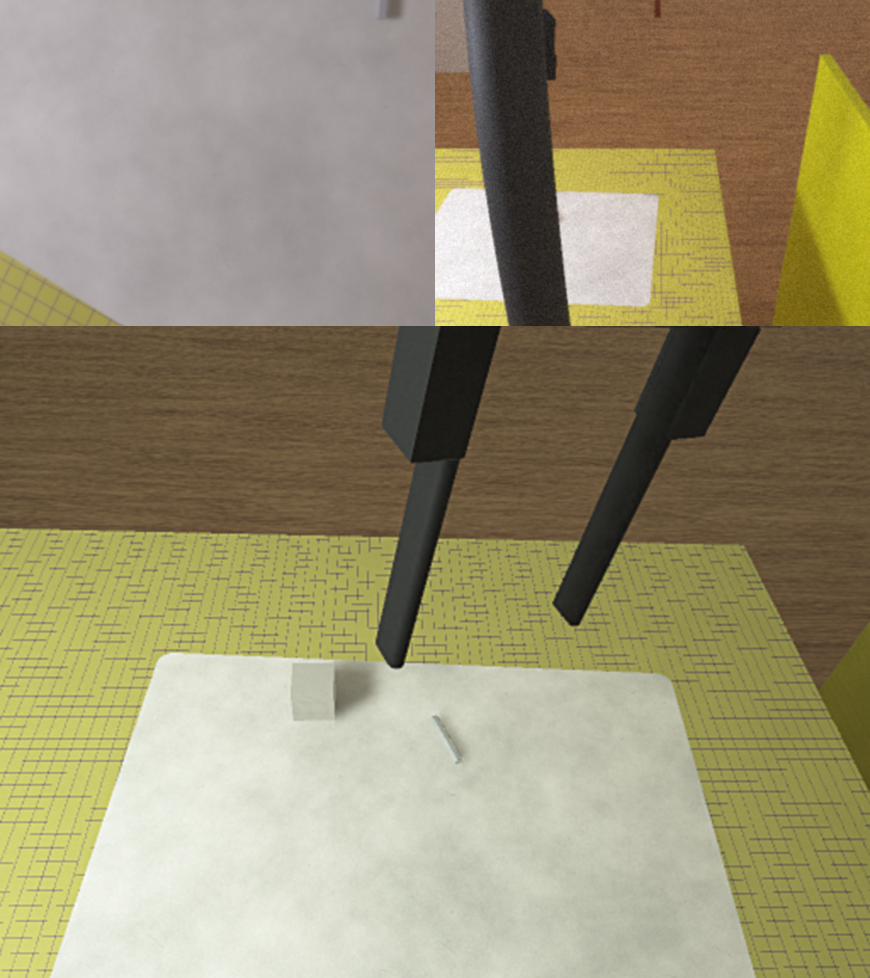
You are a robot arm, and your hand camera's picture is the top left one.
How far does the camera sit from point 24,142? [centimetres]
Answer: 37.2
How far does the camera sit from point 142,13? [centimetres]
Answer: 36.1
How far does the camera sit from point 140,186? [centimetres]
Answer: 36.8
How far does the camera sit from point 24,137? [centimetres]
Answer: 37.2
